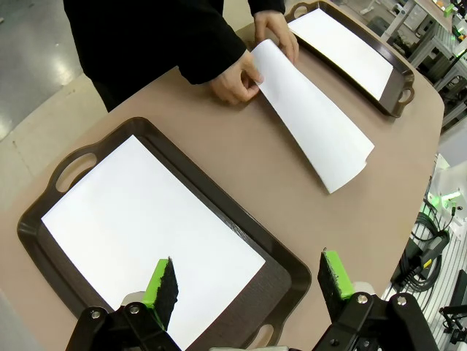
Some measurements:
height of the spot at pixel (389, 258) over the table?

It's 0.000 m up.

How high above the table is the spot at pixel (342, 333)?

It's 0.315 m up.

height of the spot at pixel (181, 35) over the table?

Its height is 0.116 m.

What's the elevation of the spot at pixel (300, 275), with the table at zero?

Its height is 0.018 m.

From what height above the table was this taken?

It's 0.394 m up.

